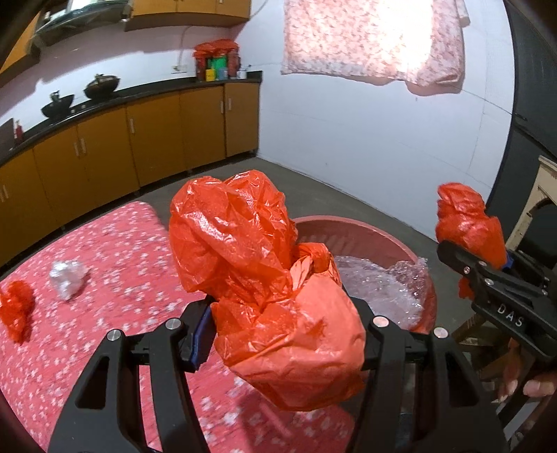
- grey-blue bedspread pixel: Not in frame.
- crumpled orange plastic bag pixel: <272, 279>
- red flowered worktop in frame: 1.
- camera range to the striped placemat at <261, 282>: Striped placemat not found.
